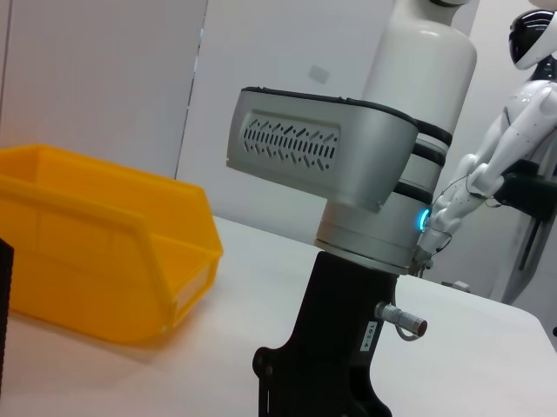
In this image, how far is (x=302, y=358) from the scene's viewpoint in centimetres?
31.6

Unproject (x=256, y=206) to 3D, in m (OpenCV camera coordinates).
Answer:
(-0.027, -0.007, 0.886)

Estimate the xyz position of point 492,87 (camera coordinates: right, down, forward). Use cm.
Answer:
(95.9, -54.1, 233.9)

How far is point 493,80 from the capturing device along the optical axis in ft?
7.653

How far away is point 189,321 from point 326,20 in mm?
518

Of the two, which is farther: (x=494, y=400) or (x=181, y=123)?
(x=181, y=123)

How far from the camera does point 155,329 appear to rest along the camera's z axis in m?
0.429

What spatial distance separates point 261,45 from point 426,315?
47.1 centimetres

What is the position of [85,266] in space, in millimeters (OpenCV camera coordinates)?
(-149, 44, 425)

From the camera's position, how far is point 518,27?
196.3cm

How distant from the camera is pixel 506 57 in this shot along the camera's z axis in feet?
7.569

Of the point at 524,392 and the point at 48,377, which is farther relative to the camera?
the point at 524,392

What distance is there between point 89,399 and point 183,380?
7.3 cm

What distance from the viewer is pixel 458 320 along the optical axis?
2.219ft

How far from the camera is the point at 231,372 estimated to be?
1.457 feet

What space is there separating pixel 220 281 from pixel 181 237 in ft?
0.311

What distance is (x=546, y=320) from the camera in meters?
2.085

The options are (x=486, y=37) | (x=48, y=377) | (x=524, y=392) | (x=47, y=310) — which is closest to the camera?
(x=48, y=377)

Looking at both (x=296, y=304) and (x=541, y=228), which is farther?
(x=541, y=228)

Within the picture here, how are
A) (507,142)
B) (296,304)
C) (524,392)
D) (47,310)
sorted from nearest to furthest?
(47,310) < (524,392) < (296,304) < (507,142)

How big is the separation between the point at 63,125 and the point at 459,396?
0.492 metres

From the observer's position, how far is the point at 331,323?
0.308 metres

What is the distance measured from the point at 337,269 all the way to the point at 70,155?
1.191 feet
